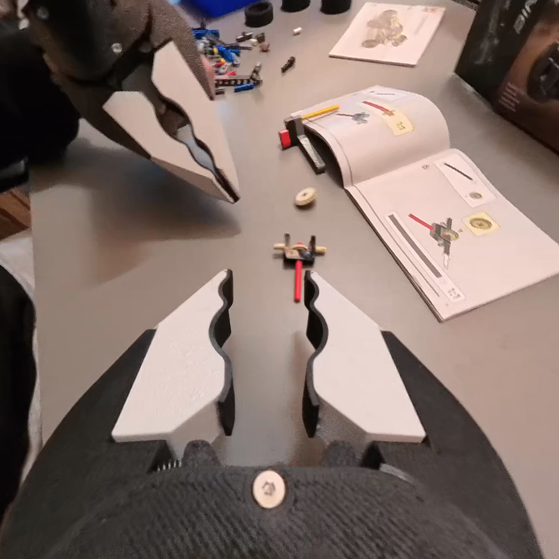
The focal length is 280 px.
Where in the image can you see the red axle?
(297, 282)

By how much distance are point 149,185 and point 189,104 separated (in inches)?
4.38

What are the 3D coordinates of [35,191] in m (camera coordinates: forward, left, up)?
(0.289, 0.259, 0.092)

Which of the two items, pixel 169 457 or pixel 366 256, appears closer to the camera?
pixel 169 457

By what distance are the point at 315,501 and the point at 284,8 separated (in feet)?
1.94

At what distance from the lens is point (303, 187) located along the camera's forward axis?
0.842 feet

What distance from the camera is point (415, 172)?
0.25 metres

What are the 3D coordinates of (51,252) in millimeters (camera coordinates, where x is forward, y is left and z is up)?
(244, 208, 23)

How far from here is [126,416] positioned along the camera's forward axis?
6.2 cm

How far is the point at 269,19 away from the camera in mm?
425

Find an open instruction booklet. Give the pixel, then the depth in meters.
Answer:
[438,200], 0.233 meters

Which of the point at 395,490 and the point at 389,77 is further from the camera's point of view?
the point at 389,77

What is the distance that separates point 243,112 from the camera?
32.5 cm

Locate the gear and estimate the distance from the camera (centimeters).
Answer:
(306, 196), 23.9 centimeters

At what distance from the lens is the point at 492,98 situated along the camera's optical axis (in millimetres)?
281

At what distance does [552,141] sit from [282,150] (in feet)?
0.75

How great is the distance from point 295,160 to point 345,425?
26.0 cm

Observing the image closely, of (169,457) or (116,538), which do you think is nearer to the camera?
(116,538)

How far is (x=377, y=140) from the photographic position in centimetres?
25.1

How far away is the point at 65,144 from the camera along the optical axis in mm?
308

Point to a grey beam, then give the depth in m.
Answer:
[310,147], 0.273 m
